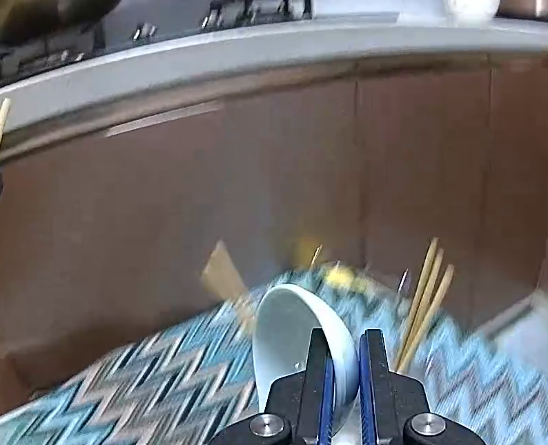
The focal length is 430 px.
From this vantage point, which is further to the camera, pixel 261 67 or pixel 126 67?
pixel 261 67

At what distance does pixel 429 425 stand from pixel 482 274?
3.016 ft

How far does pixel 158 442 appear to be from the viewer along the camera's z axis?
1.256ft

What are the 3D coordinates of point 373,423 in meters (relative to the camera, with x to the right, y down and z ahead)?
(0.019, 0.041, 0.078)

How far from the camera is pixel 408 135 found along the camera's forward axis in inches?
24.76

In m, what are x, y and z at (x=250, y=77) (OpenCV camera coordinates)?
(-0.032, -0.173, 0.492)

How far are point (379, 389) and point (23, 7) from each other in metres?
0.684

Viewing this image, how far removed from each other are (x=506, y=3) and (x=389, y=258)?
99.4cm

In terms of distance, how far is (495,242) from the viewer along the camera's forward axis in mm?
846

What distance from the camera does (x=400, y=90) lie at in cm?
59.0

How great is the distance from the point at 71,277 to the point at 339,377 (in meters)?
0.469

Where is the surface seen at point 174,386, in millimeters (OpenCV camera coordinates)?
(-119, 183, 453)

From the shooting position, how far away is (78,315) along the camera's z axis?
1.666 feet

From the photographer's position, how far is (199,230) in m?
0.541

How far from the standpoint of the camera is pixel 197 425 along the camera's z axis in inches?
15.73

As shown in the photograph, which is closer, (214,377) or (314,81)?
(214,377)

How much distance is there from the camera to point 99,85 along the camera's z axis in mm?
416

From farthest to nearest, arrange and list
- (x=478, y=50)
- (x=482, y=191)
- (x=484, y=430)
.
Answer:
1. (x=482, y=191)
2. (x=478, y=50)
3. (x=484, y=430)

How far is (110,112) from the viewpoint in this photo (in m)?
0.437

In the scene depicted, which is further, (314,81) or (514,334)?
(514,334)

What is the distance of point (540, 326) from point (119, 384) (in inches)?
43.33

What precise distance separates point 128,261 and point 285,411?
46.6 centimetres

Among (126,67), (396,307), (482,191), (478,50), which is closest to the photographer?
(126,67)
